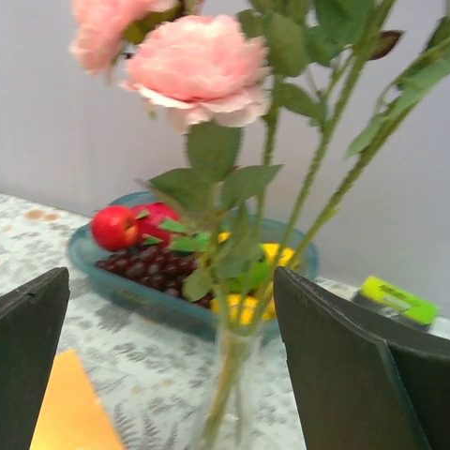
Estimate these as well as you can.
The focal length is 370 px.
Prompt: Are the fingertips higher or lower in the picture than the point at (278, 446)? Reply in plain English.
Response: The fingertips are higher in the picture.

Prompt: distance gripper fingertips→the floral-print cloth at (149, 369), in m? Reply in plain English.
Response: My estimate: 0.377 metres.

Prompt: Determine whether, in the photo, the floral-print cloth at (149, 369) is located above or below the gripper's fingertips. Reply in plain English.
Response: The floral-print cloth at (149, 369) appears below the gripper's fingertips in the photo.

